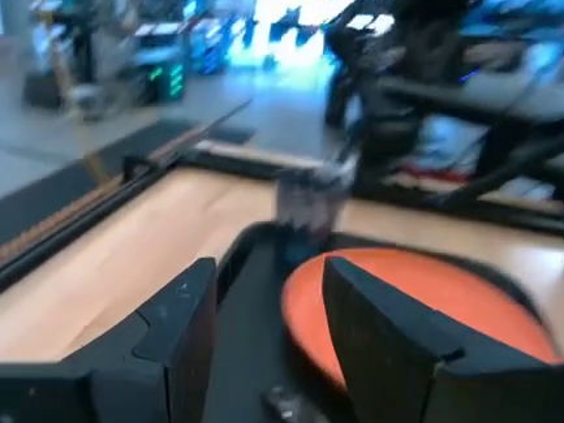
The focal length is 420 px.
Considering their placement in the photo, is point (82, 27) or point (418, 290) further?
point (82, 27)

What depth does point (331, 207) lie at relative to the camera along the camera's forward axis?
512 mm

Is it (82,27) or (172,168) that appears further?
(82,27)

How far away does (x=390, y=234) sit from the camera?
2.175 feet

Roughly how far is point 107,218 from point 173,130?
3597mm

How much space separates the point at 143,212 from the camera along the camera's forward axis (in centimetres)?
63.2

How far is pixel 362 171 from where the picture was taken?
749 millimetres

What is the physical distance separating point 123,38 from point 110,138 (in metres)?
1.741

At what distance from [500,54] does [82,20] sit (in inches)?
195.97

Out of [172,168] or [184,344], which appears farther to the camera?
[172,168]

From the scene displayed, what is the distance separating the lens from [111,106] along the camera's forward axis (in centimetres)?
462.0

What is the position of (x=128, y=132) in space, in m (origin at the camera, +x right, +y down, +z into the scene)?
(-1.463, -0.756, 3.858)

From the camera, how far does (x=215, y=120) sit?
4473 millimetres

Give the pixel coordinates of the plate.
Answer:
(425, 296)

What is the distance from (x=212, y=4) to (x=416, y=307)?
223.17 inches

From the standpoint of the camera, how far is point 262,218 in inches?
26.10

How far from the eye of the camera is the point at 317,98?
5.372 meters

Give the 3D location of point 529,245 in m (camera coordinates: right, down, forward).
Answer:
(0.374, 0.052, 0.687)
